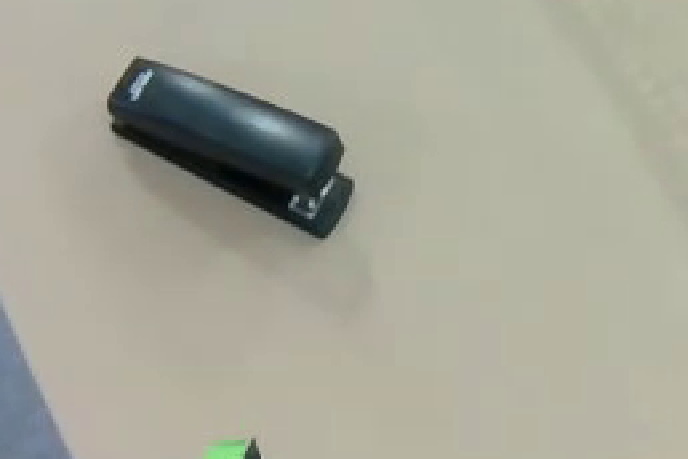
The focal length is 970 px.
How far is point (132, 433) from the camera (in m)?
0.408
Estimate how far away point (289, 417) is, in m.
0.423
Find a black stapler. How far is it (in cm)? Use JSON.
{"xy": [265, 153], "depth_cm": 40.6}
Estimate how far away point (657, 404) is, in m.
0.454
